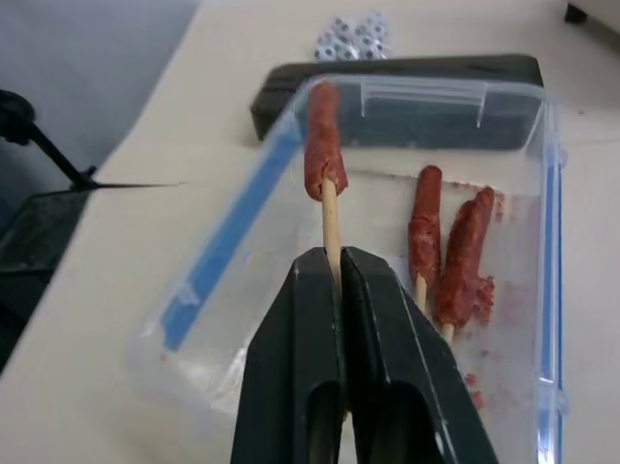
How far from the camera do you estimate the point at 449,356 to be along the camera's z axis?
0.204 feet

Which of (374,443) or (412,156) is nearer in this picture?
(374,443)

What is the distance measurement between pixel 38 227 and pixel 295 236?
22.59 inches

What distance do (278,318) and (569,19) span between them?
463 mm

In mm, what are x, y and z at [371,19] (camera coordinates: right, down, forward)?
(71, -249, 466)

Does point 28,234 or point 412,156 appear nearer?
point 412,156

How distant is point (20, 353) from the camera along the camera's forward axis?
241mm

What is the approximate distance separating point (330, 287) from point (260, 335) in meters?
0.015

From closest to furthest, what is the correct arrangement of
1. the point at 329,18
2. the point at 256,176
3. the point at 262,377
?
the point at 262,377
the point at 256,176
the point at 329,18

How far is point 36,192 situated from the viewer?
32.63 inches

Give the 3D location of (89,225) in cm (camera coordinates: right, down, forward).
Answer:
(-18.7, -0.5, 33.4)

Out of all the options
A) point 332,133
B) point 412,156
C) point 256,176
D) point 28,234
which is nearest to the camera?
point 332,133

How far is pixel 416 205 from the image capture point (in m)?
0.245

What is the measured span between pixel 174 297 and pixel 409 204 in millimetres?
154

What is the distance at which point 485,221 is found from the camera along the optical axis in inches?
8.94

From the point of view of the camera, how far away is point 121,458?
0.570ft

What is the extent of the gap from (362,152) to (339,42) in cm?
20.4

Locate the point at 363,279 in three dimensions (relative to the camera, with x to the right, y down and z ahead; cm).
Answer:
(1.0, 0.9, 7.4)

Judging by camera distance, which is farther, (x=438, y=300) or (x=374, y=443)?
(x=438, y=300)

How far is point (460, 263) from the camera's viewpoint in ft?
0.693

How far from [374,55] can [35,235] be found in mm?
566

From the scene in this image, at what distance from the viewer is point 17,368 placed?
9.18 inches

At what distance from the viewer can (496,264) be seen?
224 millimetres
